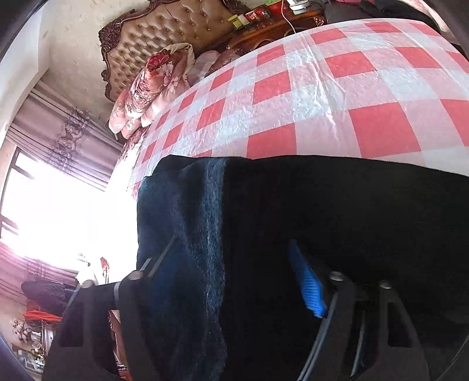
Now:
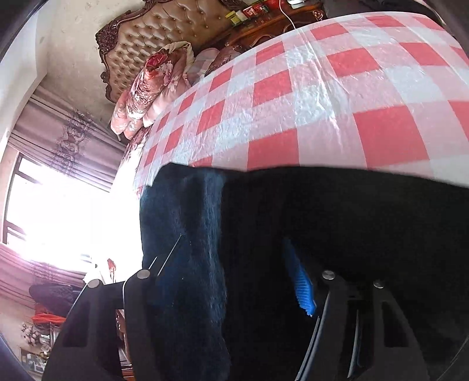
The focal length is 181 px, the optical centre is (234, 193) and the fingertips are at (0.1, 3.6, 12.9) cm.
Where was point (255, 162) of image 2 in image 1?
[255, 155]
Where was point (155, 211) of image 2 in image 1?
[154, 202]
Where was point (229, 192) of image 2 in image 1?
[231, 175]
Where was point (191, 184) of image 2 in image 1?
[191, 173]
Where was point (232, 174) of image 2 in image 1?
[234, 159]
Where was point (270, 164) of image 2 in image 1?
[269, 156]
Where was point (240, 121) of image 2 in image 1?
[240, 118]
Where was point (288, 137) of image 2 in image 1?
[287, 132]
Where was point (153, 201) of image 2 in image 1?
[152, 191]
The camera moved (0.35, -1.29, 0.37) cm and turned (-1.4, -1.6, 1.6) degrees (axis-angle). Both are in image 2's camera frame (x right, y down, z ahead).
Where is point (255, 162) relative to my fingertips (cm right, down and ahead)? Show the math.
Match in image 1: (255, 155)
Lens distortion: small
Without the rotation = (255, 155) rotated by (1.4, 1.6, -1.6) degrees = (259, 150)
Disparity in y = 150 - 162 = -12 px
Pixels from centre = 150 - 193 = -43 px
Depth = (focal length * move down - pixels from centre * move ahead) / disparity = (181 * (-1.29) - (-43) * 0.37) / (-12) = (-233.49 - (-15.91)) / (-12) = -217.58 / (-12) = 18.1 cm
Right of the camera = (x - centre x) * depth / focal length = (255 - 234) * 18.1 / 181 = 2.1 cm
Down from the camera = (y - centre y) * depth / focal length = (162 - 193) * 18.1 / 181 = -3.1 cm
From the fingertips = (right, down, depth) - fingertips = (2.1, -3.1, 18.1) - (0.1, 3.6, 12.9) = (2.0, -6.7, 5.2) cm
Between the fingers? no
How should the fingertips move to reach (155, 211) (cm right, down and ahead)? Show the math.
Match in image 1: (154, 202)
Lens distortion: too large to triangulate
Estimated depth: about 19.4 cm
Right of the camera: about -9.1 cm
Down from the camera: about 2.1 cm
From the fingertips = (right, down, depth) - fingertips = (-9.1, 2.1, 19.4) - (0.1, 3.6, 12.9) = (-9.2, -1.5, 6.5) cm
Between the fingers? no
